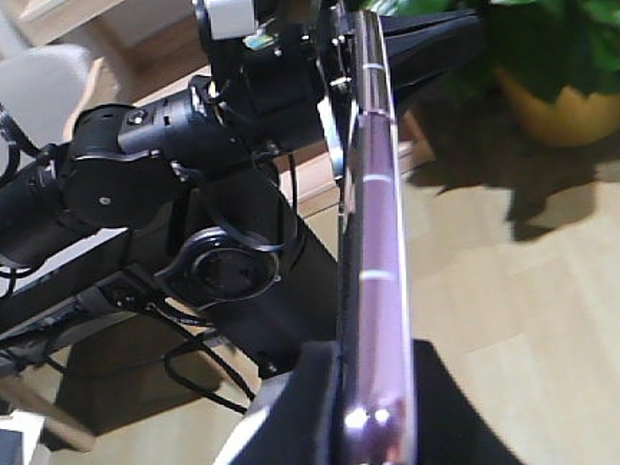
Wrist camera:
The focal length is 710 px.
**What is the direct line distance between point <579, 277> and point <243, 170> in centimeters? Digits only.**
112

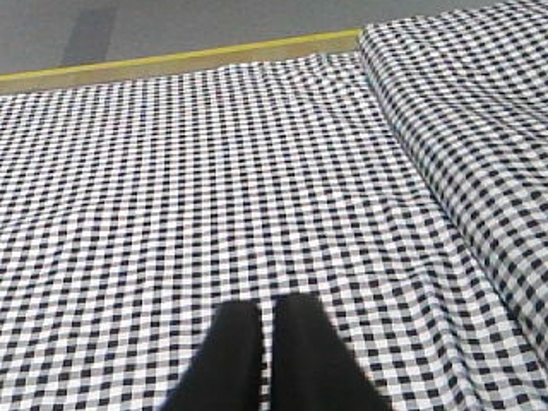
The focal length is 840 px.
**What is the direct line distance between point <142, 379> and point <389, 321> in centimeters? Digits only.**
24

